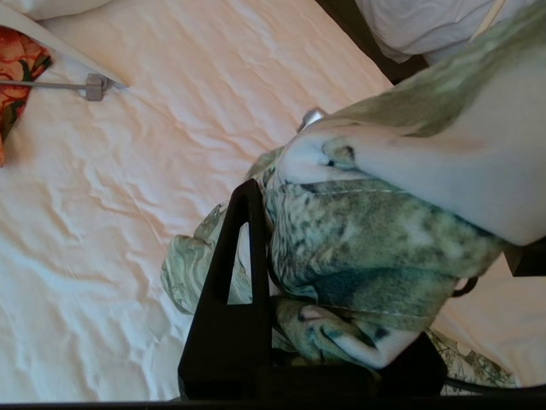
<question>Please tell me the depth of point 136,355 as seen from the camera.
A. 1.001 m
B. 0.502 m</question>
<answer>B. 0.502 m</answer>
<question>Point 182,93 further away than point 21,234?
A. Yes
B. No</question>
<answer>A. Yes</answer>
<question>closest to cam between point 534,371 and point 0,291?
A. point 0,291
B. point 534,371</question>
<answer>A. point 0,291</answer>
<question>Looking at this photo, what's the depth of point 35,347?
A. 1.800 m
B. 0.481 m
C. 0.930 m
D. 0.249 m</question>
<answer>B. 0.481 m</answer>
<question>What is the distance between point 116,218 and point 136,355, measured point to point?
A. 0.214 m
B. 0.384 m</question>
<answer>A. 0.214 m</answer>
<question>how far between point 534,371 and point 35,347
A. 0.732 m
B. 0.350 m</question>
<answer>A. 0.732 m</answer>
<question>Camera distance of point 116,218?
A. 0.579 m
B. 0.393 m</question>
<answer>A. 0.579 m</answer>
<question>What's the distance between point 182,93 and point 21,234?
A. 0.374 m
B. 0.201 m
C. 0.108 m</question>
<answer>A. 0.374 m</answer>
